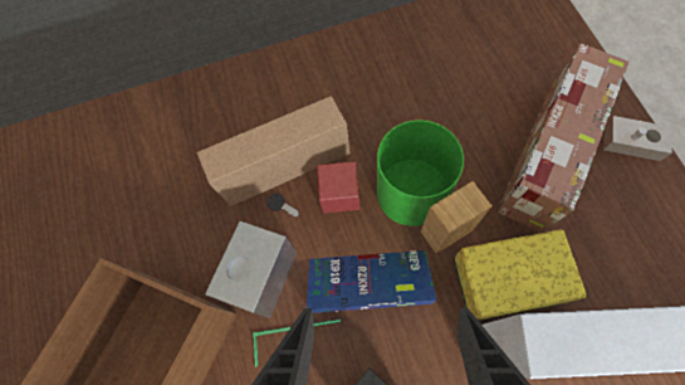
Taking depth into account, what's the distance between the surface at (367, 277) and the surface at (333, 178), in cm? 10.2
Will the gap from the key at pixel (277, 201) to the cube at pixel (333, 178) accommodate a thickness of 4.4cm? No.
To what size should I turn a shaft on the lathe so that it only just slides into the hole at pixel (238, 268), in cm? 2.2
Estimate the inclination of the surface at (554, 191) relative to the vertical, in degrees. 89
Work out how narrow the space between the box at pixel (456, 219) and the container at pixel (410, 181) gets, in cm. 0.3
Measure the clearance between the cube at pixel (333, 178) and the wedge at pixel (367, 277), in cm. 4.8
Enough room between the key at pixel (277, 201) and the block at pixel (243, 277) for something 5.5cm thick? No.
